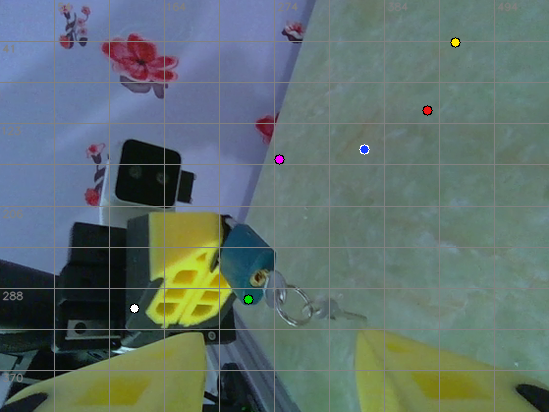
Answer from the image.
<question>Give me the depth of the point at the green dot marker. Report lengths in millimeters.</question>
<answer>151 millimeters</answer>
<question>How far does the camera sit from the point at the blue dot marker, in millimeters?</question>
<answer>376 millimeters</answer>
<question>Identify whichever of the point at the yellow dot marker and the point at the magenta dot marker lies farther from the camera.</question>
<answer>the point at the magenta dot marker</answer>
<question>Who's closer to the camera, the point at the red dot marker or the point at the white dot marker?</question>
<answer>the point at the white dot marker</answer>
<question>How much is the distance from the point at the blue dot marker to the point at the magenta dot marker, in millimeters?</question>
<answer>205 millimeters</answer>
